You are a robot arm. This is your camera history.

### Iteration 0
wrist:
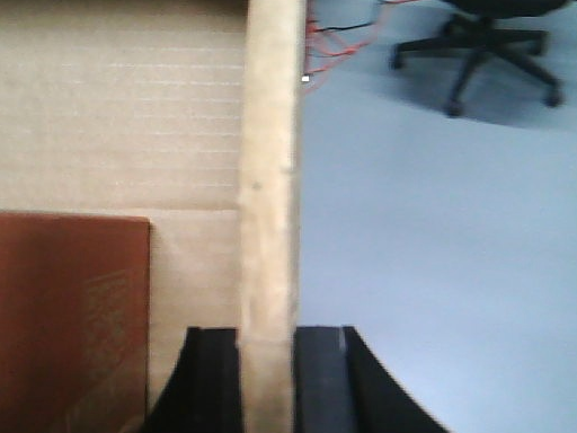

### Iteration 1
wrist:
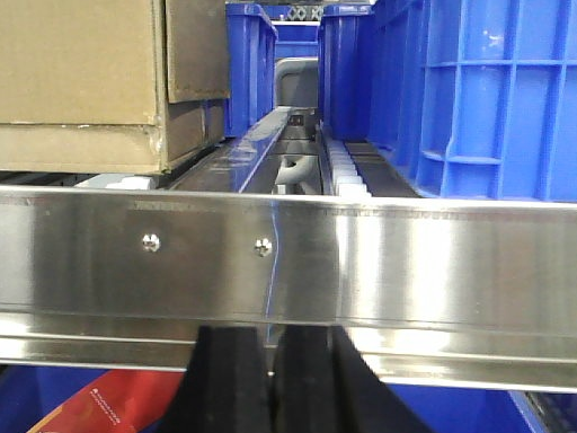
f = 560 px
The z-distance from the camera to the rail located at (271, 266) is 292 mm.
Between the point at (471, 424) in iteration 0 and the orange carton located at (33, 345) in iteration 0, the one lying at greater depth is the point at (471, 424) in iteration 0.
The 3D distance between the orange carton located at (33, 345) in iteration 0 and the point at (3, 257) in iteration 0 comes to 35 mm.
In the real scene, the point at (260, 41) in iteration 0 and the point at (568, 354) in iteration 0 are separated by 1290 mm, point to point.
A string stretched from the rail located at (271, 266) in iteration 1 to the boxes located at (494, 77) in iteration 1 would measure 161 mm.
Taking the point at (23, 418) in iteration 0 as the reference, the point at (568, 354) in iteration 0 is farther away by 1029 mm.
